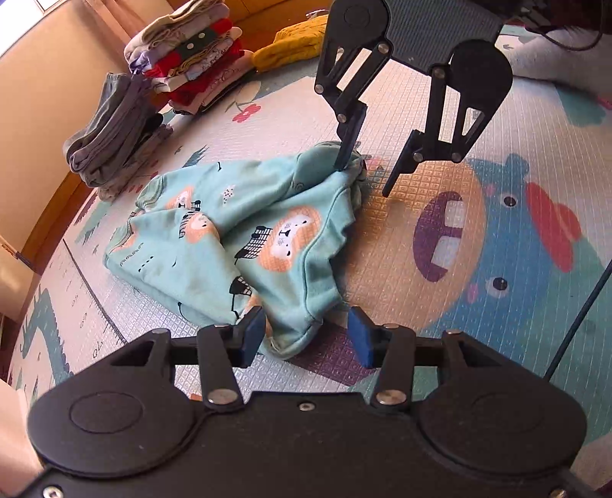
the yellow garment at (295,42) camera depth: 48.5 centimetres
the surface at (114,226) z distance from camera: 48.5 centimetres
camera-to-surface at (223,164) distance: 32.4 centimetres
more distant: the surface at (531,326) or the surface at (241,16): The surface at (241,16)
